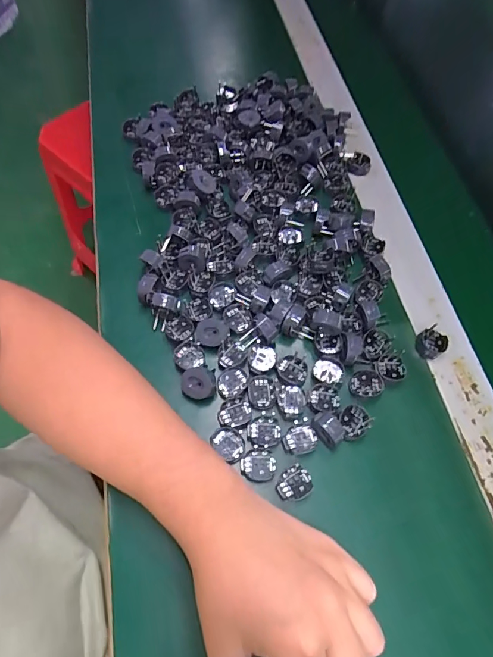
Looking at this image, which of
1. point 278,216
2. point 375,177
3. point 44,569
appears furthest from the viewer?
point 375,177

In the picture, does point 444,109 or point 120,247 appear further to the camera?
point 444,109

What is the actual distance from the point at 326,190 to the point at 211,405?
0.900 ft

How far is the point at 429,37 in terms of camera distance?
98.5cm

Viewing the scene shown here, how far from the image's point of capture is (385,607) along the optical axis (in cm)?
29.8

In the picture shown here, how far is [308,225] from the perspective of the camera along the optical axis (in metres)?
0.44

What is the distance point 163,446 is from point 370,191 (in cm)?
36.5

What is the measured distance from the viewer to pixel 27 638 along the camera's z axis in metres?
0.28

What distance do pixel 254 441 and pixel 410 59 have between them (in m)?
1.10

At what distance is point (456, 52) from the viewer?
1052 mm

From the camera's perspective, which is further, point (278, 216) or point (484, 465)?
point (278, 216)

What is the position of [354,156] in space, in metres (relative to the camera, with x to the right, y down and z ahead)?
(0.127, -0.203, 0.481)

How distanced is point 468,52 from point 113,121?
0.95 meters

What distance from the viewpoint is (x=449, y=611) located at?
0.961 feet

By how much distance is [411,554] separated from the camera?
30.7 cm

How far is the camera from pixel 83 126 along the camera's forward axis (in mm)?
770

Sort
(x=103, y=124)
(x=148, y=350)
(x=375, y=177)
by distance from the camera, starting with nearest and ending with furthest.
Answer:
(x=148, y=350) < (x=375, y=177) < (x=103, y=124)

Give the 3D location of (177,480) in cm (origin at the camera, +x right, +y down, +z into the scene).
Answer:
(-4.5, 10.1, 27.1)

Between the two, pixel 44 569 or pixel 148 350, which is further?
pixel 148 350

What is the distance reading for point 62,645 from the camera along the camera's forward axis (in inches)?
11.88

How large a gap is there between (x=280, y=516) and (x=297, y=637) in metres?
0.07

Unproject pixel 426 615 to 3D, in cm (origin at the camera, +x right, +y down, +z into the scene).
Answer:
(12.9, 20.6, 29.4)

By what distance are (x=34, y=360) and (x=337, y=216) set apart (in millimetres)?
322
